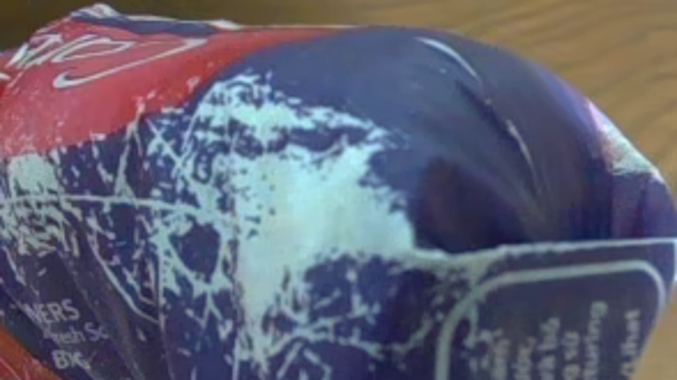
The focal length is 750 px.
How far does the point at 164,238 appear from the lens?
2.58 inches

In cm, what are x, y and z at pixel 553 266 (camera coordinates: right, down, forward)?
(1.5, 0.5, 5.2)

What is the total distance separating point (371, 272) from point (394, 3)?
0.230 meters

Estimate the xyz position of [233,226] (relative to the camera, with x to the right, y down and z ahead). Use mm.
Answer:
(-8, 3, 59)

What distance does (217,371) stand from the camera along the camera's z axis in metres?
0.059

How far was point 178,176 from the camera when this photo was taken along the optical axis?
0.065 m

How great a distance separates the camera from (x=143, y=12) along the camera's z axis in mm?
213

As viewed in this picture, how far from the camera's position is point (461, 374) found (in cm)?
5.1

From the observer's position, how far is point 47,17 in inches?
7.77

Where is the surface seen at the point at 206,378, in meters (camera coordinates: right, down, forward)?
(-0.011, 0.016, 0.060)

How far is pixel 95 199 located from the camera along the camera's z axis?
2.94 inches

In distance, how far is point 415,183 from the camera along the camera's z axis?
5.3cm

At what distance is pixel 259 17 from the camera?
235mm
